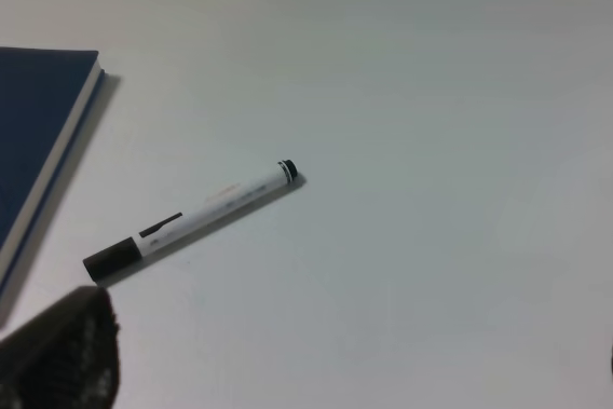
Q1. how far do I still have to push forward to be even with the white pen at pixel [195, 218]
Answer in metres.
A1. 0.269 m

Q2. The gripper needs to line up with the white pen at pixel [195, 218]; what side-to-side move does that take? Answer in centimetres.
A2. Left: 9.7 cm

